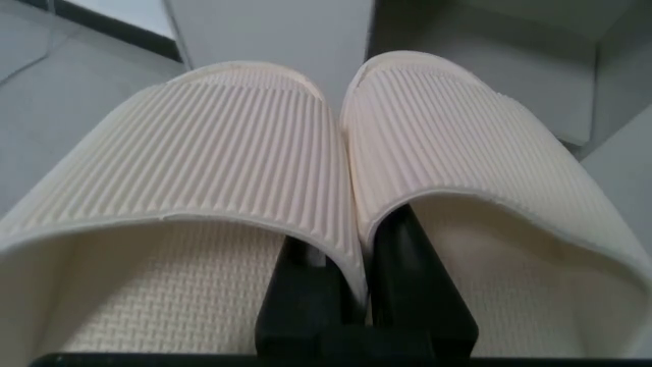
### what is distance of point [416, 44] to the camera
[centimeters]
That's 50.9 cm.

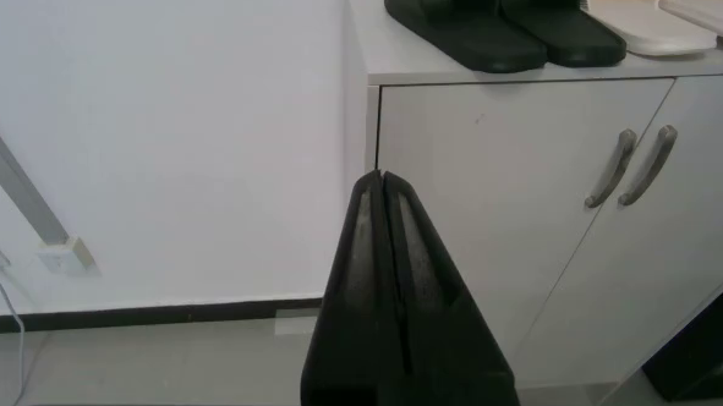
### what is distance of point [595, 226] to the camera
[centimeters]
That's 43.3 cm.

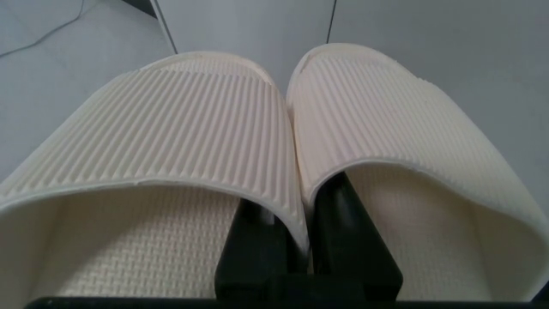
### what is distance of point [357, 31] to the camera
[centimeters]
That's 44.4 cm.

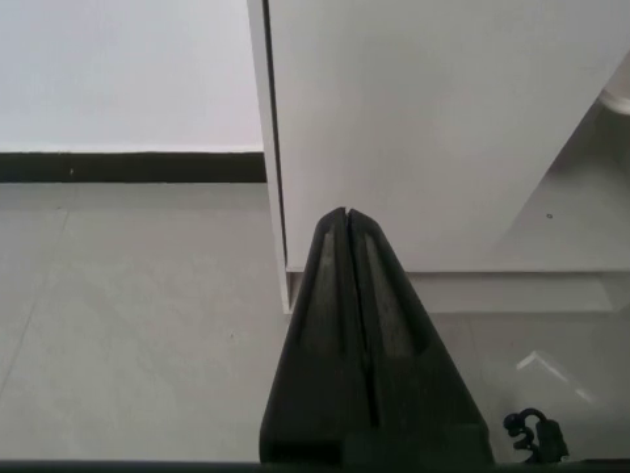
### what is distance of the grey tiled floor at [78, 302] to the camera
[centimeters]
That's 61.0 cm.

